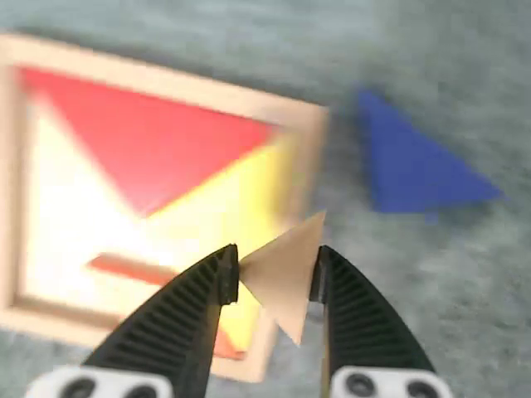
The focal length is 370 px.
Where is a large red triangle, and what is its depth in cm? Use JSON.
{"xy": [159, 147], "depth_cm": 14.2}
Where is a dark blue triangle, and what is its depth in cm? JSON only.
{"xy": [416, 176], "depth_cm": 14.1}
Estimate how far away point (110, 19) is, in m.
0.140
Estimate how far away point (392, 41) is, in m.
0.137
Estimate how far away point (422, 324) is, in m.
0.164
